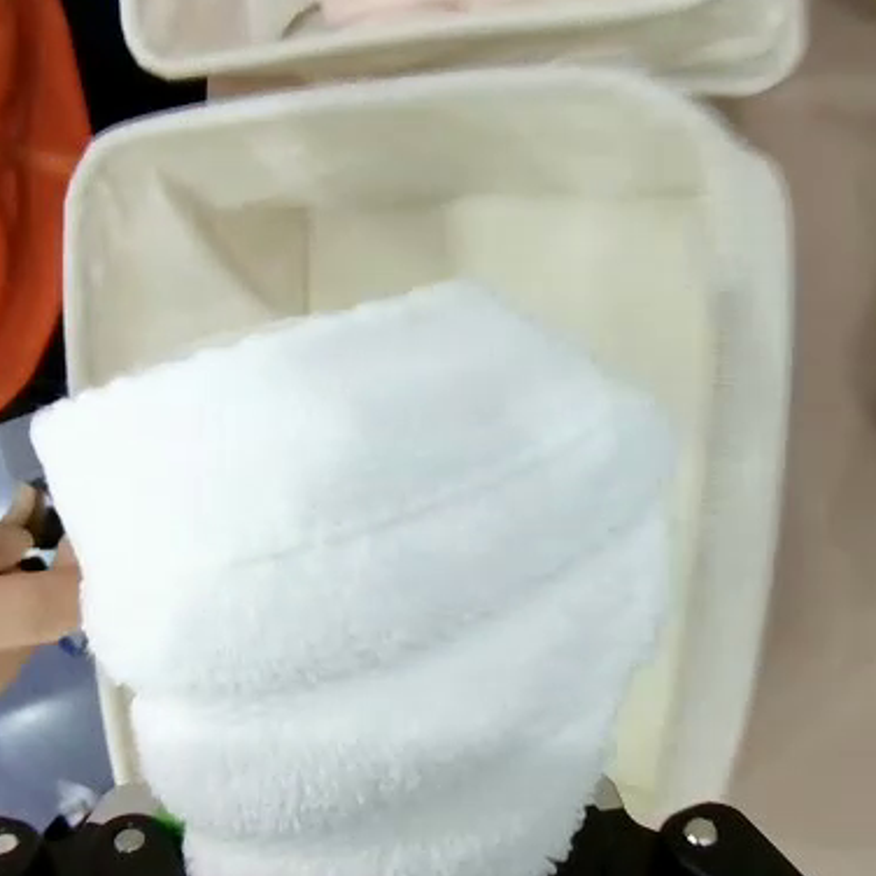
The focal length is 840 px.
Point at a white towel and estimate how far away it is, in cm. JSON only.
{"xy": [359, 618], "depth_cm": 8.1}
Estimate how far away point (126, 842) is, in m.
0.10
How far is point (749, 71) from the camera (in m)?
0.25
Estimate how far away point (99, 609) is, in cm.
8.9
